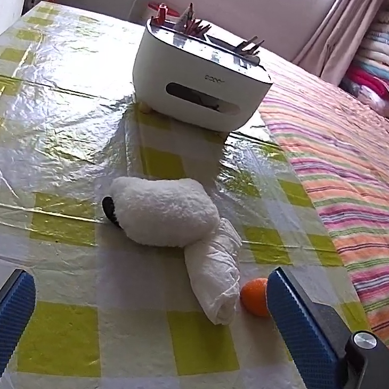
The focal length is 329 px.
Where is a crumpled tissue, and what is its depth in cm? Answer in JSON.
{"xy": [214, 271], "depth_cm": 26.4}
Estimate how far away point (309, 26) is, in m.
2.447
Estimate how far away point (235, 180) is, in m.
0.439
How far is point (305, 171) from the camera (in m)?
0.574
